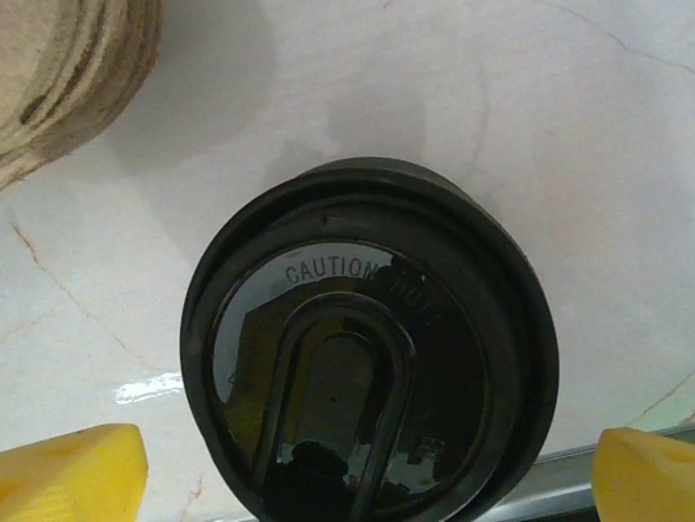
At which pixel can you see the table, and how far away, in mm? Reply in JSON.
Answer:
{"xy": [603, 122], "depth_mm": 149}

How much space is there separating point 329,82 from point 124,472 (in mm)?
113

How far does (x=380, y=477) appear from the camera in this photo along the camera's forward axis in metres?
0.112

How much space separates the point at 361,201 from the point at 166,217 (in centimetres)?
8.0

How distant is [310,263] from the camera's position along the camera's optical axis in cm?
10.8

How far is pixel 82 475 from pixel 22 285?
0.118m

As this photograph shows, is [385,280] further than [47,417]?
No

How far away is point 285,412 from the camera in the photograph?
0.111 m

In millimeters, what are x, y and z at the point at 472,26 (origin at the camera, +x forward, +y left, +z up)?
(144, -35, 66)

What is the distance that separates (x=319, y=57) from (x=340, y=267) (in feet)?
0.241

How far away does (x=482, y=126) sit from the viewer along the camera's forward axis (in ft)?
0.496

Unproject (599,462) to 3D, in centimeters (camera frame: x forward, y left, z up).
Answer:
(9.1, -4.6, -3.6)

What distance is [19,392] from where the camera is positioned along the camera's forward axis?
0.586 feet

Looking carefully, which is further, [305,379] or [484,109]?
[484,109]

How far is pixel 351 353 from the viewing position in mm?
107

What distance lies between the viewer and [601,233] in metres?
0.157

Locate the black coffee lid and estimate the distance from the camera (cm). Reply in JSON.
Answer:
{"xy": [365, 366], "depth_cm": 10.7}

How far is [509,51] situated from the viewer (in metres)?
0.146
